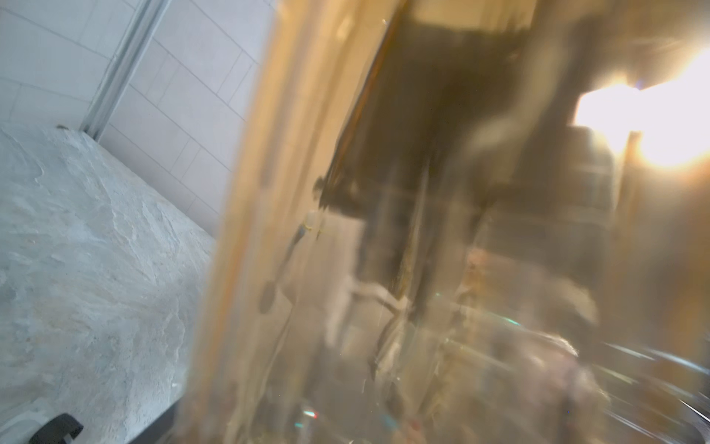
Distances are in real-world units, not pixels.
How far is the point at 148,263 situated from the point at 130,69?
47.8 cm

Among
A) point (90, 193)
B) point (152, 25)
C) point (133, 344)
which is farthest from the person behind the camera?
point (152, 25)

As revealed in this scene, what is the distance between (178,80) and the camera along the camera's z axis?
629 millimetres

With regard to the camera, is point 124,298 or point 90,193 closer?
point 124,298

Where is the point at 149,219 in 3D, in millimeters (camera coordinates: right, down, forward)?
(-444, -29, 565)

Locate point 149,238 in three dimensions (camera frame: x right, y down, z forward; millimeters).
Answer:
(-412, 11, 524)

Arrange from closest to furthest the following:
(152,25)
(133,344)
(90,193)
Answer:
1. (133,344)
2. (90,193)
3. (152,25)

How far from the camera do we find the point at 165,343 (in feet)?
1.292

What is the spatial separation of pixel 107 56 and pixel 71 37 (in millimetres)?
73

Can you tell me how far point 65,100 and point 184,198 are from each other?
29.9 centimetres

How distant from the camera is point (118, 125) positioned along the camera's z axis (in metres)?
0.651

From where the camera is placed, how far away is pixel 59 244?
1.280 ft

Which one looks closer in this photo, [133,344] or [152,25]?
[133,344]

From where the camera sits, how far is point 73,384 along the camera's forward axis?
0.943 feet

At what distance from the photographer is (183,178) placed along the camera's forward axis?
685 mm

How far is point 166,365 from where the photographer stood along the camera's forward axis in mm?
373

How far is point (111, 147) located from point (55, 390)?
24.41 inches

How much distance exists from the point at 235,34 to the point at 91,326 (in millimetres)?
638

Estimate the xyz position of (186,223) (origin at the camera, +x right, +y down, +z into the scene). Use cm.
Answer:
(-41.2, -2.2, 65.0)

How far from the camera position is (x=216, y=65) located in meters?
0.622

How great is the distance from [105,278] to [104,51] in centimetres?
51.4

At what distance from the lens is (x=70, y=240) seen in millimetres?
407

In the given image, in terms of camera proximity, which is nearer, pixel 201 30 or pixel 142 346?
pixel 142 346
